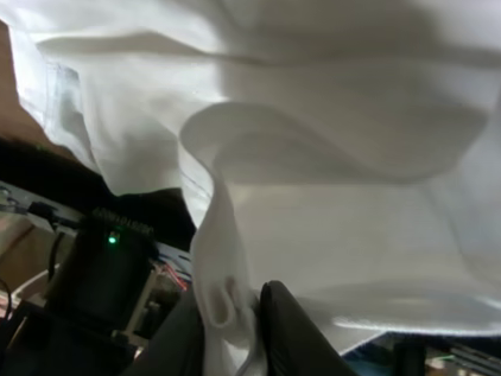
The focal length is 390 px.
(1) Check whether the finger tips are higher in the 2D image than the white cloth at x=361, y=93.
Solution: No.
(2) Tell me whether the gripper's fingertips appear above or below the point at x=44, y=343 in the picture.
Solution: In the picture, the gripper's fingertips are above the point at x=44, y=343.
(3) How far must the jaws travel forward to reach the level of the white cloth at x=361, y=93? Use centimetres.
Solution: 7.2 centimetres in the pointing direction.
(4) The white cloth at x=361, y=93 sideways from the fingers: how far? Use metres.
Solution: Looks like 0.048 metres right.
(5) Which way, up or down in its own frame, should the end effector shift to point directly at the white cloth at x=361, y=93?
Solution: The gripper should go up.
